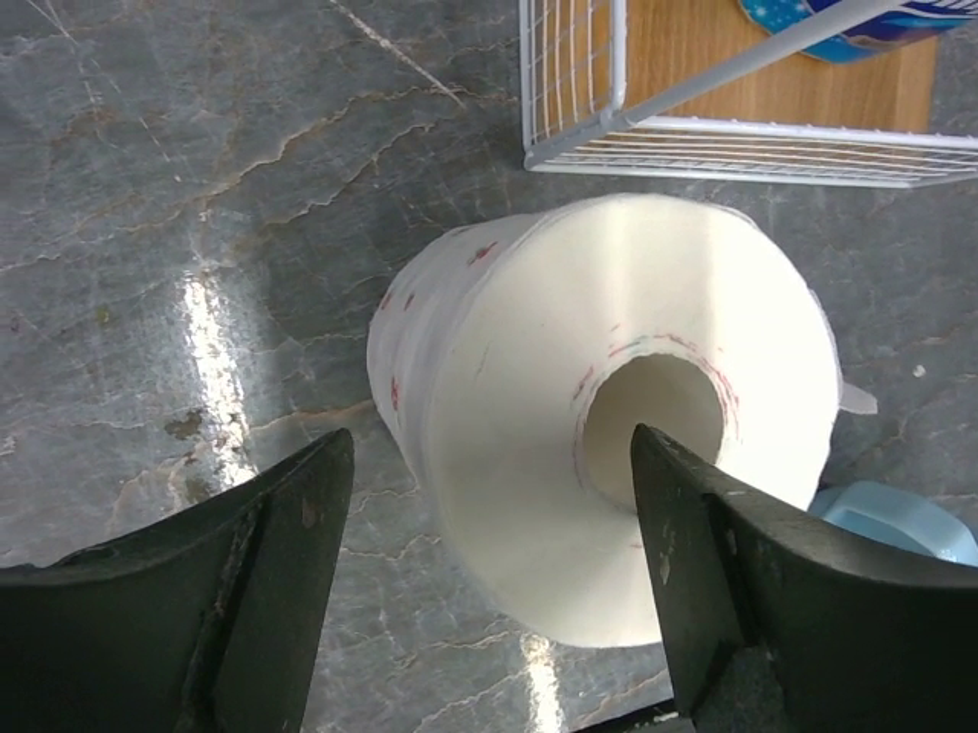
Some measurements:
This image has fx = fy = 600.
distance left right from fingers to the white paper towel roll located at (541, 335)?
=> right: 1.1 cm
